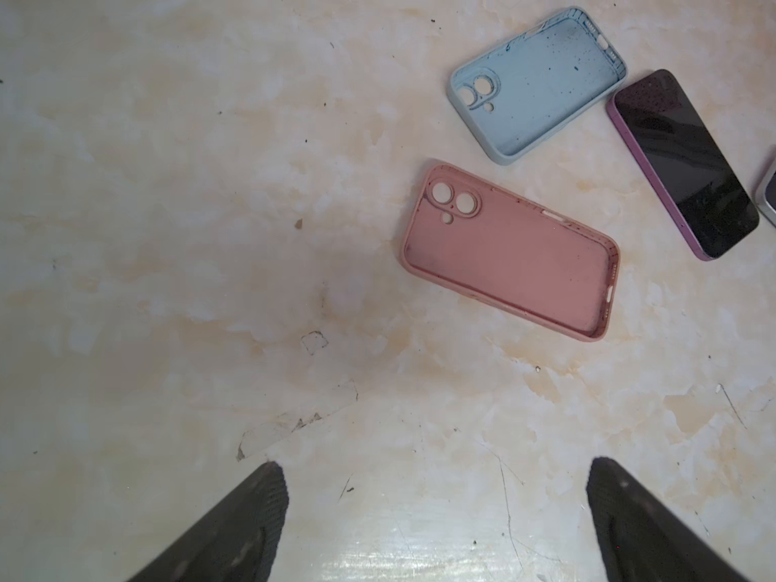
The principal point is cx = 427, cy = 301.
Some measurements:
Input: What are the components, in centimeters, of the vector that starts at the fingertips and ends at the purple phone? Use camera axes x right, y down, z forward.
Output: (18.1, -17.9, 18.2)
